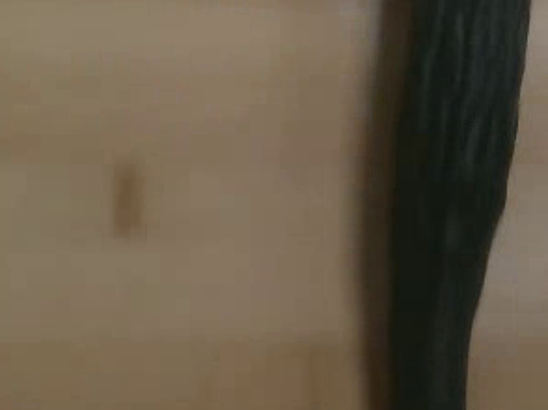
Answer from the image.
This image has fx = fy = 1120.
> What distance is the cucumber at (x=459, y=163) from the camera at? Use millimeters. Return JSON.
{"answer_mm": 305}
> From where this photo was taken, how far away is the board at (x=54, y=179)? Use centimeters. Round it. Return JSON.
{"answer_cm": 32}
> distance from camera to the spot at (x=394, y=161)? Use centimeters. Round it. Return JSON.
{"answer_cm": 32}
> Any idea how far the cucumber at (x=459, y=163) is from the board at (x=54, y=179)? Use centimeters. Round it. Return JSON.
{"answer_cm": 11}
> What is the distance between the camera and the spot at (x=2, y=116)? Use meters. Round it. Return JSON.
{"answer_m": 0.32}
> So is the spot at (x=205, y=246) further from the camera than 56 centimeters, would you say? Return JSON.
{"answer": false}
